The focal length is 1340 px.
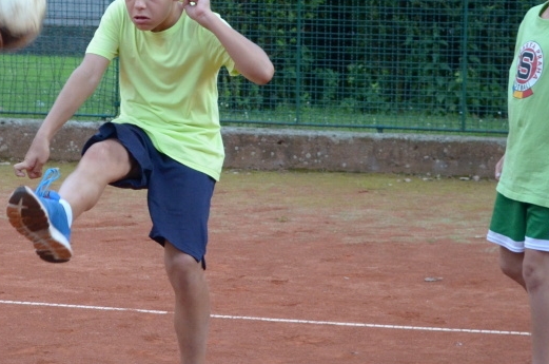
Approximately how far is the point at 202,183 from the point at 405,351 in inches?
63.5

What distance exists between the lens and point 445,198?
9.87 m

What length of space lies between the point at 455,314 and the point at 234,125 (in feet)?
15.5

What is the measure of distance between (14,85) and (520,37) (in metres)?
6.82

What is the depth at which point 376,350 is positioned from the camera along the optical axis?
5892mm

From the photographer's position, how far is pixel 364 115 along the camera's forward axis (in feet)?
36.2

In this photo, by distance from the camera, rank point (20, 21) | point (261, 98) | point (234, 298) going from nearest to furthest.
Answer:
point (20, 21) < point (234, 298) < point (261, 98)

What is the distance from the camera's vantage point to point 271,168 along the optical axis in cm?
1086

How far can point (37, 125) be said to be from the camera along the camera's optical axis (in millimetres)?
10784

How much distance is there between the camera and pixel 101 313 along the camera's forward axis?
20.8ft

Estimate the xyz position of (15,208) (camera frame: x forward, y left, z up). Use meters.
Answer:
(4.18, 0.82, -0.09)

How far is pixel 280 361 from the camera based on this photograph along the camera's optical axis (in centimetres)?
568

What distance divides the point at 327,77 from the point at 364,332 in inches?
201

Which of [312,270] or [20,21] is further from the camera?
[312,270]

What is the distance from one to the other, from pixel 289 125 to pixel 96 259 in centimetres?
370

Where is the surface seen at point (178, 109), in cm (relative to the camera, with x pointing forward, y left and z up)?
(475, 34, 26)

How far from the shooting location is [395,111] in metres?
11.1

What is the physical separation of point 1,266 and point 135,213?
1843 mm

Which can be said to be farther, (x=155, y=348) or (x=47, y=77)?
(x=47, y=77)

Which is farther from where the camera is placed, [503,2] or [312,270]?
[503,2]

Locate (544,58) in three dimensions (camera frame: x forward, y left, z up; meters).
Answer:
(4.94, -0.97, 0.45)

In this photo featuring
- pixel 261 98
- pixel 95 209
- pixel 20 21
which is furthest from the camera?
pixel 261 98

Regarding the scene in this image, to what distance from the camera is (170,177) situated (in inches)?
183
